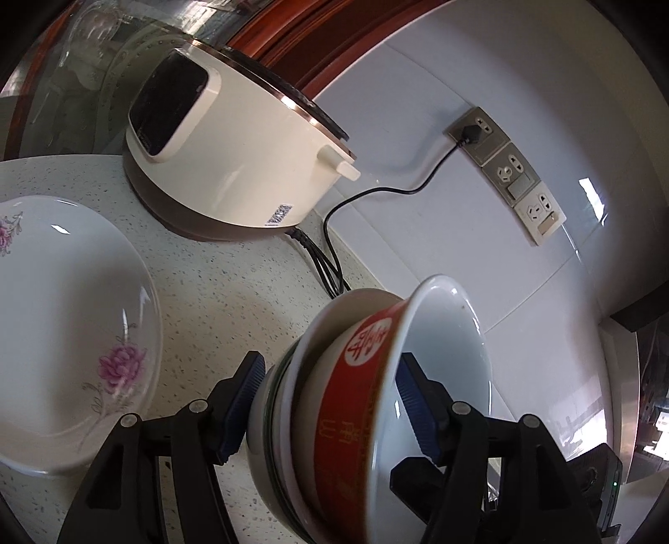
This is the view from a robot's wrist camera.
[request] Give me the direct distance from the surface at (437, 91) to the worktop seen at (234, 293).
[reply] Looks like 46.9 cm.
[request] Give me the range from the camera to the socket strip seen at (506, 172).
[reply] About 33.0 cm from the camera.
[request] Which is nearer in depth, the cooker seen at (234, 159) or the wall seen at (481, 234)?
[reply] The cooker is nearer.
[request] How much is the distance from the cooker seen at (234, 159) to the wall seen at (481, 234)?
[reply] Roughly 39.2 cm.
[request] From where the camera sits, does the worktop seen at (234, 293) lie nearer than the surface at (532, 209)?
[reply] Yes
